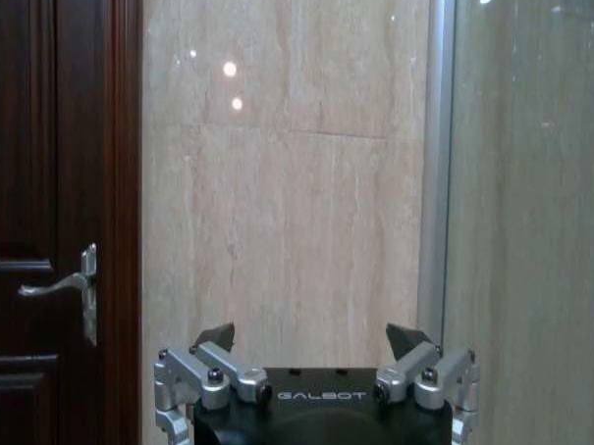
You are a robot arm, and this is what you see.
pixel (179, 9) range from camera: 50.8 cm.
